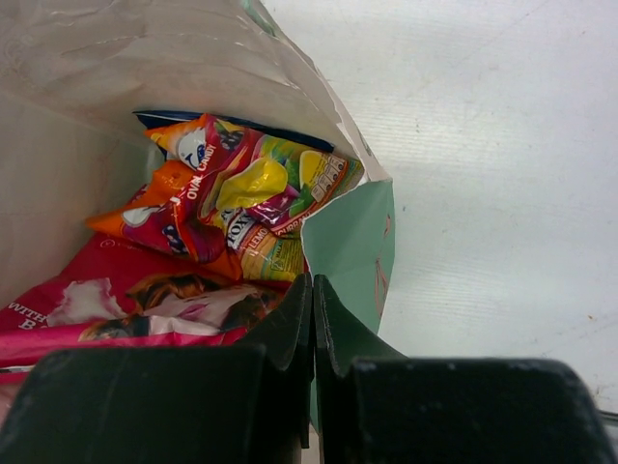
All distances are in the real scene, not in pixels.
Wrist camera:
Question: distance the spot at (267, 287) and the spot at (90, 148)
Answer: about 14.4 cm

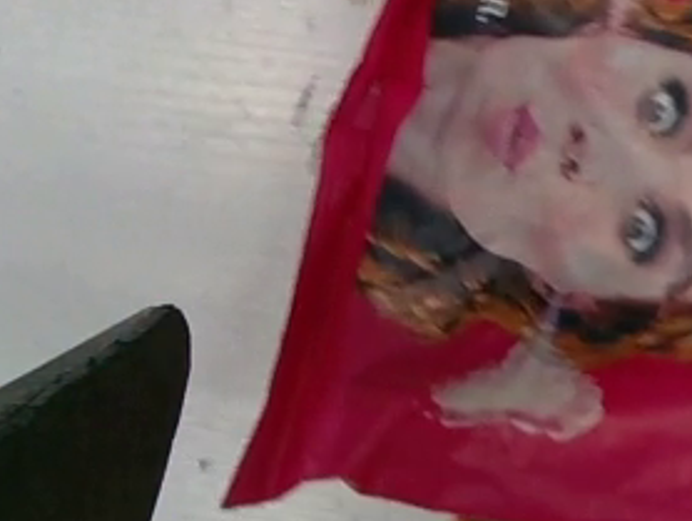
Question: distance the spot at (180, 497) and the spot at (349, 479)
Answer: about 6.8 cm

